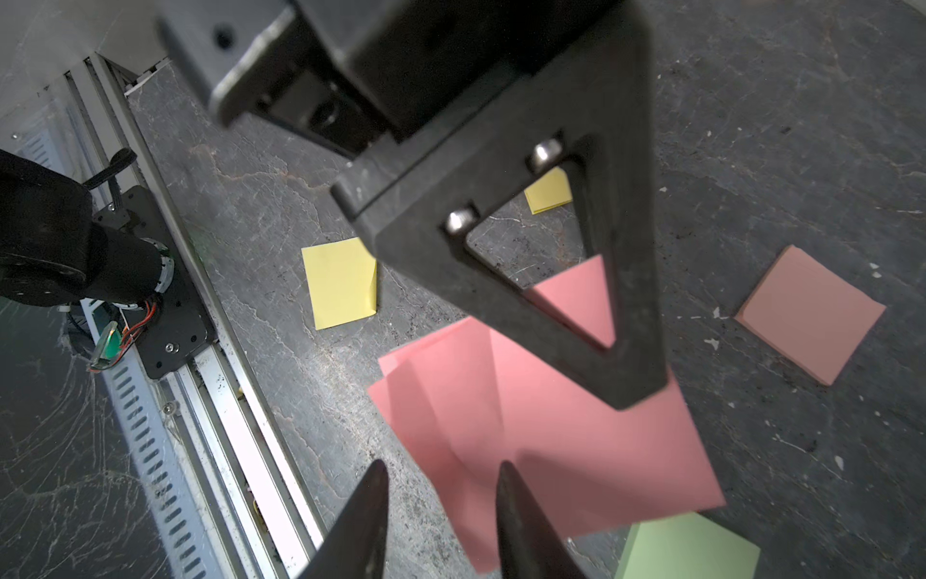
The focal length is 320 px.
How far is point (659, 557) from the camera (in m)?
0.239
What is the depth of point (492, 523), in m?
0.099
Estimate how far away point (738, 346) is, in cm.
26.9
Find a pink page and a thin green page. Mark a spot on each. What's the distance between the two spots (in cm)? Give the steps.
Pink page: at (474, 405), depth ≈ 9.6 cm
Thin green page: at (676, 547), depth ≈ 23.9 cm
Difference across the image ≈ 21.8 cm
Depth difference = 23.9 - 9.6 = 14.3 cm
Straight-line distance = √(difference across the image² + depth difference²) = √(21.8² + 14.3²) = 26.1 cm
